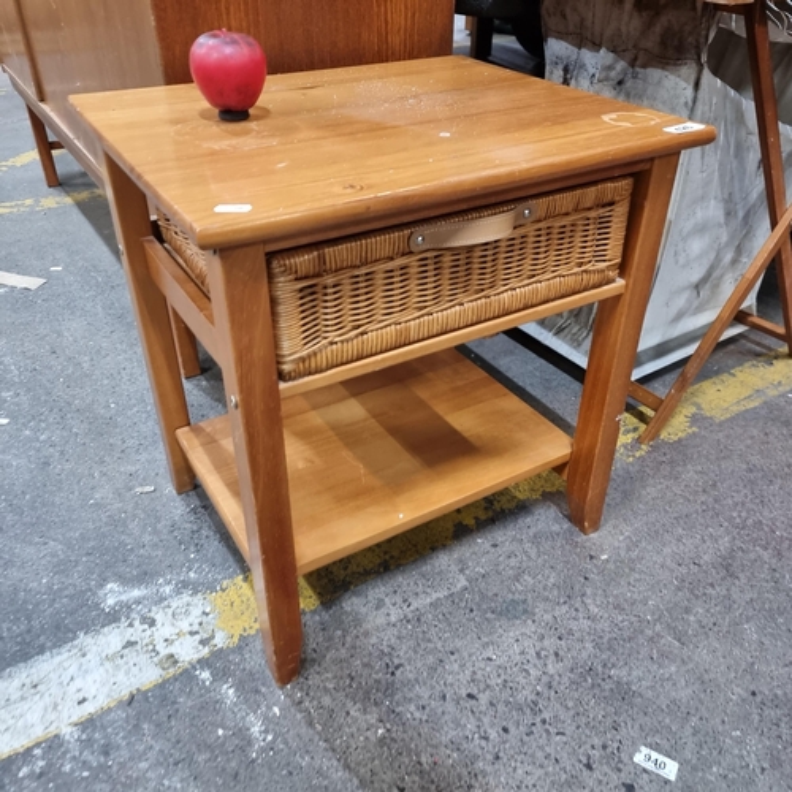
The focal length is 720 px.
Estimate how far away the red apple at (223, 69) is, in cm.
77.1
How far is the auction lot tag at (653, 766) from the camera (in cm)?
81.8
